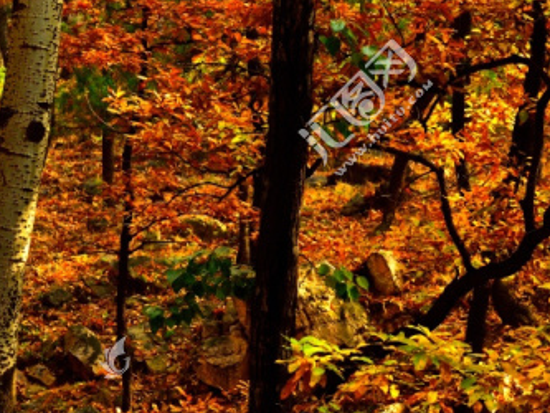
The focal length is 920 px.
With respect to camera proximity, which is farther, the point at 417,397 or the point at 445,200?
the point at 445,200

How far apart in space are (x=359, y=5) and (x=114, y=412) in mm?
6827

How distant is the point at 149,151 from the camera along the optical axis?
8808 mm

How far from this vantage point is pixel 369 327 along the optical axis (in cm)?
1243

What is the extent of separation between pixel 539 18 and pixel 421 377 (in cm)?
293

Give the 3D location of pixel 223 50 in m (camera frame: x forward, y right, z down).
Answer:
(7.66, -0.42, -1.31)

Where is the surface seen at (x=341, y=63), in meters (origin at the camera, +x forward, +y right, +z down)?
(6.22, 0.45, -0.98)

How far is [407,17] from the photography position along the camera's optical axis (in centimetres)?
677

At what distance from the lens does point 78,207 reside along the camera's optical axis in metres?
20.3

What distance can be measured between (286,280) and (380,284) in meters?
9.22

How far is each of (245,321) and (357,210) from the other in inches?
248

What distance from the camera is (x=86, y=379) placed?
13919mm

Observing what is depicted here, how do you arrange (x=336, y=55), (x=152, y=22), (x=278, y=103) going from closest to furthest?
(x=278, y=103), (x=336, y=55), (x=152, y=22)

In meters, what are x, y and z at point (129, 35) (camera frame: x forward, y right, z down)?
(10.00, -1.56, -1.86)

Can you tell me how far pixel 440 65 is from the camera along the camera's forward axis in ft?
21.4

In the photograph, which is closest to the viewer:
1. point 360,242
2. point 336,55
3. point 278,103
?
point 278,103

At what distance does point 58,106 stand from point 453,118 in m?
12.3

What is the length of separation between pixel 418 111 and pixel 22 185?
12.0 feet

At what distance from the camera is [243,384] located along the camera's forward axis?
12734 mm

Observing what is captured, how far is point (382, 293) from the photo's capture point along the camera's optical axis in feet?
44.4

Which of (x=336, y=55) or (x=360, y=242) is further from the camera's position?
(x=360, y=242)

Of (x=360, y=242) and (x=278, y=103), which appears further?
(x=360, y=242)

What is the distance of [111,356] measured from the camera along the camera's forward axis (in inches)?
483
